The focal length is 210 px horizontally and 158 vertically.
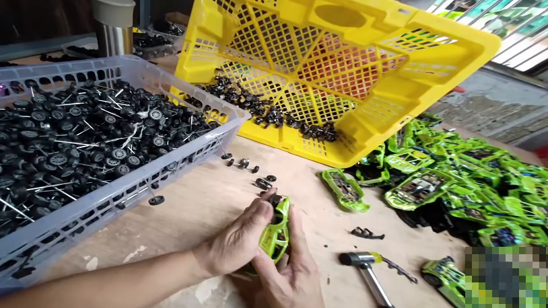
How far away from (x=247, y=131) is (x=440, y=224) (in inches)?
17.52

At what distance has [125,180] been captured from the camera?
168mm

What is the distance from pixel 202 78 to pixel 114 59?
0.795 ft

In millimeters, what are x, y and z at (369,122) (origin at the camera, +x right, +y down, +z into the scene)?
(203, -94, 549)

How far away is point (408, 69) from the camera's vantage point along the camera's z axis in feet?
1.769

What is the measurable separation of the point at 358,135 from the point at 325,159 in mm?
101

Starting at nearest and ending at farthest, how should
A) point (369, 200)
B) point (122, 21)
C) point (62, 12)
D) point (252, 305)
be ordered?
point (252, 305), point (122, 21), point (369, 200), point (62, 12)

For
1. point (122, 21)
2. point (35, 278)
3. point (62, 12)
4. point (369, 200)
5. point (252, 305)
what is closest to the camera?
point (35, 278)

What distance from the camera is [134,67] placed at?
358mm

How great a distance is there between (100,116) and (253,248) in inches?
13.54

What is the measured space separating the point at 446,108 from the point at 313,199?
2.305 metres

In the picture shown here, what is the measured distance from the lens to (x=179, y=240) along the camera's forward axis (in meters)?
0.262

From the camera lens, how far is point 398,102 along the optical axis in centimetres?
51.0

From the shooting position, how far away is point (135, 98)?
334mm

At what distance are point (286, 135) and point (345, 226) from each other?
0.293 m

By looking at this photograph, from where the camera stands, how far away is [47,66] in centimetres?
23.4

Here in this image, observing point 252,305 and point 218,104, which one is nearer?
point 252,305

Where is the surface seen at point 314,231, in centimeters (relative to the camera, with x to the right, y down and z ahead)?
(6.3, 17.7, 38.2)

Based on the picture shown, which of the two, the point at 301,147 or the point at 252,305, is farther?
the point at 301,147

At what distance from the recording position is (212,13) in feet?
1.204

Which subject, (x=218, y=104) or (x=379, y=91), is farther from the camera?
(x=379, y=91)

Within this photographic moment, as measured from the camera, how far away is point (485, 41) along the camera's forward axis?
1.309 ft

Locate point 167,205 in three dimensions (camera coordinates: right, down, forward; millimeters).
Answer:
(-164, 107, 293)
